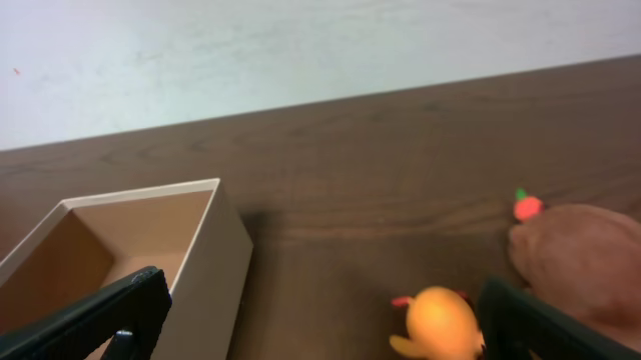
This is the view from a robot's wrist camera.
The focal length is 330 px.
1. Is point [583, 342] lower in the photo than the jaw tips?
yes
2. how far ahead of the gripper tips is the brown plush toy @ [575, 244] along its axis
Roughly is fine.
10 centimetres
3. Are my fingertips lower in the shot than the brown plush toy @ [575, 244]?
yes
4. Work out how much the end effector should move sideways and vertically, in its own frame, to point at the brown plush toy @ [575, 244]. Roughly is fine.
17 centimetres to the right; 6 centimetres down
